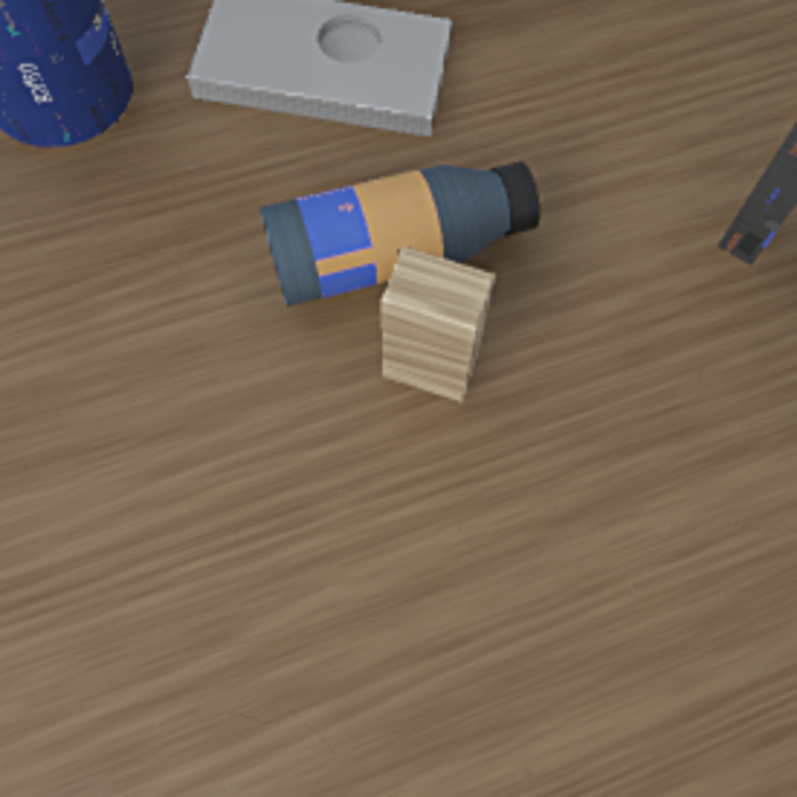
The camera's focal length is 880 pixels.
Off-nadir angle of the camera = 22 degrees
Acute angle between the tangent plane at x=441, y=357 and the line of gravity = 0 degrees
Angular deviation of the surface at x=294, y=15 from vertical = 90 degrees
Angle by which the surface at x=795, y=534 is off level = 0 degrees
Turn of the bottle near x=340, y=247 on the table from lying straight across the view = 17 degrees
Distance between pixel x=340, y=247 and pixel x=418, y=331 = 2in
